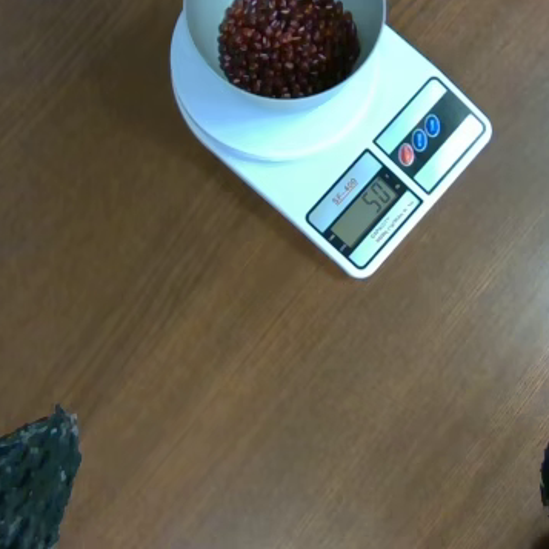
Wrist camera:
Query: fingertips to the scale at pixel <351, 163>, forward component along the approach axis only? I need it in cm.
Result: 27.9 cm
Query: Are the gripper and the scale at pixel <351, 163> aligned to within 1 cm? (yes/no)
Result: no
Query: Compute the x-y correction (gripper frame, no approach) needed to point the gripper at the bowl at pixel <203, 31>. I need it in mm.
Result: left 73 mm; up 71 mm
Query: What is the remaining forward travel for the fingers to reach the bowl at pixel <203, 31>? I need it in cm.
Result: 28.0 cm
